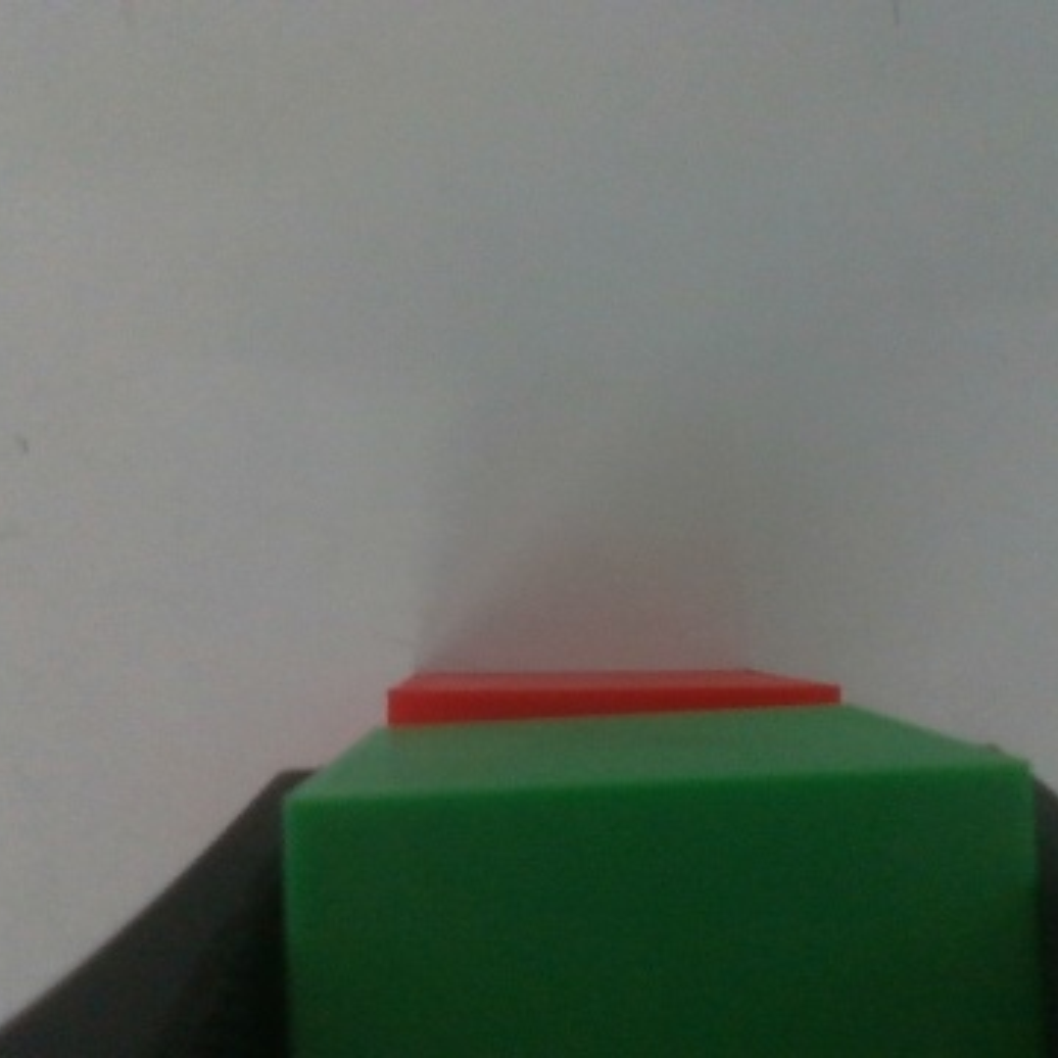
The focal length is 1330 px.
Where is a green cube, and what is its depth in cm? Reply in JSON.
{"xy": [692, 883], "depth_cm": 10.0}
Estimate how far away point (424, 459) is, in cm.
19.1
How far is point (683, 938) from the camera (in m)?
0.100
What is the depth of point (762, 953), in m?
0.101
